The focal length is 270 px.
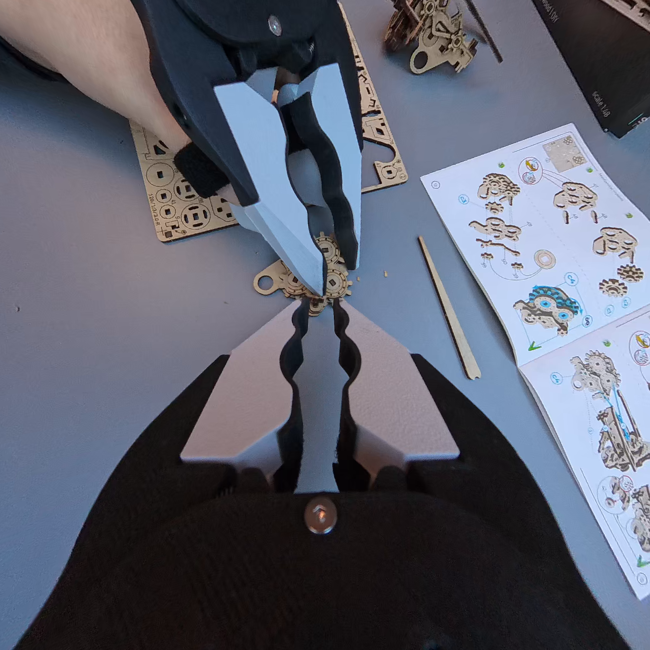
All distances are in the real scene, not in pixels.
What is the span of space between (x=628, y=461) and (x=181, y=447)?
26.8cm

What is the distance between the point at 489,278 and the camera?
19.0 cm

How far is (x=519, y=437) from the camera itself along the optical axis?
0.587 ft

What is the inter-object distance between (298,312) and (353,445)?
0.063 meters

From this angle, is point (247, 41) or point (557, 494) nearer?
point (247, 41)

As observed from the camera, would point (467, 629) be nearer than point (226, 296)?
Yes

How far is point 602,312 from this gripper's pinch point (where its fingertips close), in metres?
0.201

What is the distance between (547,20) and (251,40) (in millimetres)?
294

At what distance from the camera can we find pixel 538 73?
0.226 metres

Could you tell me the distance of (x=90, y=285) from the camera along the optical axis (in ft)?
0.576

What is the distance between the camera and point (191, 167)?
0.415ft

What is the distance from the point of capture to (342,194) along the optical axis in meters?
0.149

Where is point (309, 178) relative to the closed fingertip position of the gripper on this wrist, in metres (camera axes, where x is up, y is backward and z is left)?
(0.076, -0.013, 0.008)

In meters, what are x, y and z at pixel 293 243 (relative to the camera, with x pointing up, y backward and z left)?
(0.041, -0.136, 0.016)

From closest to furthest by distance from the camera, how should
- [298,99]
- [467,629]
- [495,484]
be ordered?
[467,629] → [495,484] → [298,99]

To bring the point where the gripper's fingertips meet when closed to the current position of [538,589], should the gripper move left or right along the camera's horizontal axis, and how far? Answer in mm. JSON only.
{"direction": "right", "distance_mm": 34}

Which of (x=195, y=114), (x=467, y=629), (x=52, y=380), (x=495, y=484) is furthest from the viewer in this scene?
(x=52, y=380)

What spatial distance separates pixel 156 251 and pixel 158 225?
0.68 inches

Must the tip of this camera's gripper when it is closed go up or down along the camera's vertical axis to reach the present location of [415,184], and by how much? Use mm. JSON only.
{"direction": "up", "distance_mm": 92}

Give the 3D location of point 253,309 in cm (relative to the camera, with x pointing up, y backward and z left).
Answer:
(1.0, -18.1, 4.7)

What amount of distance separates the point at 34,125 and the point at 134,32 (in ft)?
0.488

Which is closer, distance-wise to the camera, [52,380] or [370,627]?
[370,627]

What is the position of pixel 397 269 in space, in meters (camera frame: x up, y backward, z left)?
(0.039, -0.192, -0.051)

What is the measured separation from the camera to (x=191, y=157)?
0.123 metres

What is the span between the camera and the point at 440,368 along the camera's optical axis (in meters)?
0.183

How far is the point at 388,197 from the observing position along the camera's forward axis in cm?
20.0
